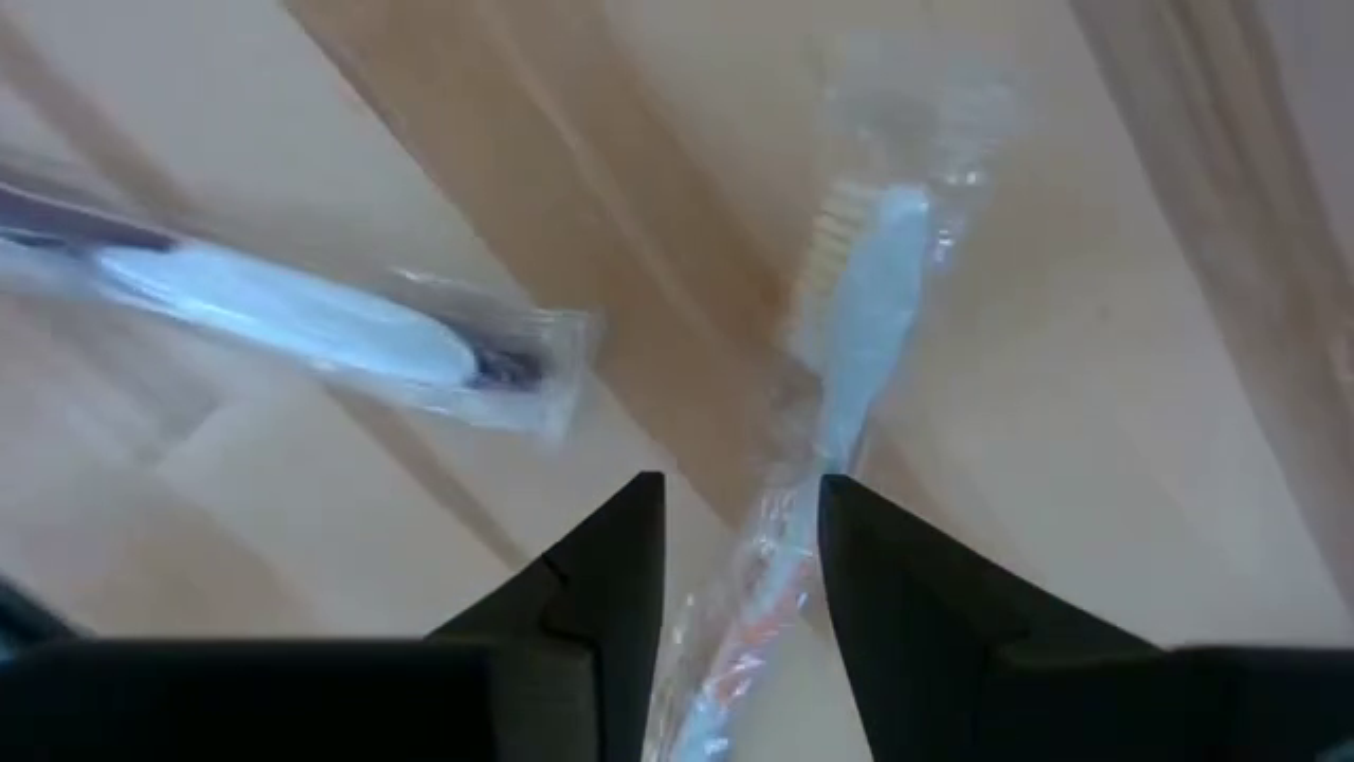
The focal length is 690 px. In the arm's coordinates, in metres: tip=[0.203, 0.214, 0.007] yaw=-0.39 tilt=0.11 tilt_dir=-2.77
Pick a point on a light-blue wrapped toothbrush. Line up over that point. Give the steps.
Light-blue wrapped toothbrush: at (847, 318)
Where the gripper would land: (741, 438)
Error right in the image ≈ 0.017 m
Error up in the image ≈ 0.024 m
Image right, in the arm's axes = (cos(yaw), sin(yaw)) = (cos(-0.39), sin(-0.39)) = (0.925, -0.380)
Image up, in the arm's axes = (-sin(yaw), cos(yaw)) = (0.380, 0.925)
Move = error right * image right + error up * image up = 0.017 * (0.925, -0.380) + 0.024 * (0.380, 0.925) = (0.025, 0.016) m
New position = tip + move = (0.203, 0.214) + (0.025, 0.016) = (0.228, 0.230) m
Distance to move = sqrt(0.025^2 + 0.016^2) = 0.030 m
Lined up before the move (within 0.02 m)? 0.030 >= 0.02, so no
